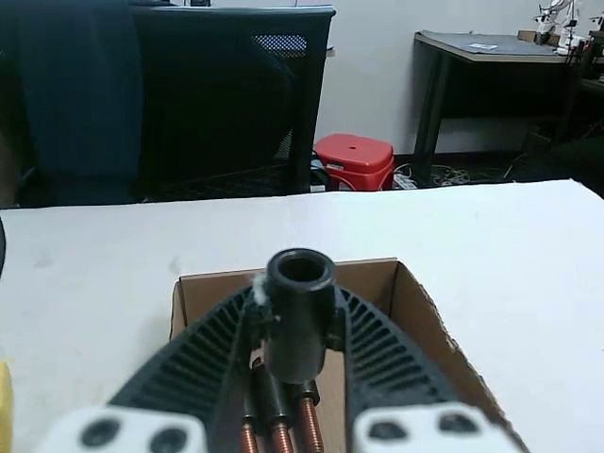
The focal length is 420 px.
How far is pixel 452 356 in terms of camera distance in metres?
0.23

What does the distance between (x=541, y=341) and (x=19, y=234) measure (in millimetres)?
457

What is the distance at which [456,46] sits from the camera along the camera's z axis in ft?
5.32

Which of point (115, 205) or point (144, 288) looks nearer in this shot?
point (144, 288)

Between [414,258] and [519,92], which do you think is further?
[519,92]

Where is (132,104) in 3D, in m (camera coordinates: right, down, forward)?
(-0.198, -0.136, 0.474)

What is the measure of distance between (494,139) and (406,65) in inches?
22.36

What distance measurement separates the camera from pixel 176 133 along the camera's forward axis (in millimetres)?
589

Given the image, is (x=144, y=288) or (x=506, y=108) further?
(x=506, y=108)

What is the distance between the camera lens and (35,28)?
42.1 cm

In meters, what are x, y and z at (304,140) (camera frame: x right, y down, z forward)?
(-0.011, -0.139, 0.682)

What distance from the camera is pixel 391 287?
306 millimetres

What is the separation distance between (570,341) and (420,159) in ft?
5.68

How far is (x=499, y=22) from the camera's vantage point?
1886 millimetres

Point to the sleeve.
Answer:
[300,287]

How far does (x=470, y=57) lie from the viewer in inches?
60.23

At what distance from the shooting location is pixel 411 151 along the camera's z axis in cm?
211.3

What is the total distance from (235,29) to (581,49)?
1.54m
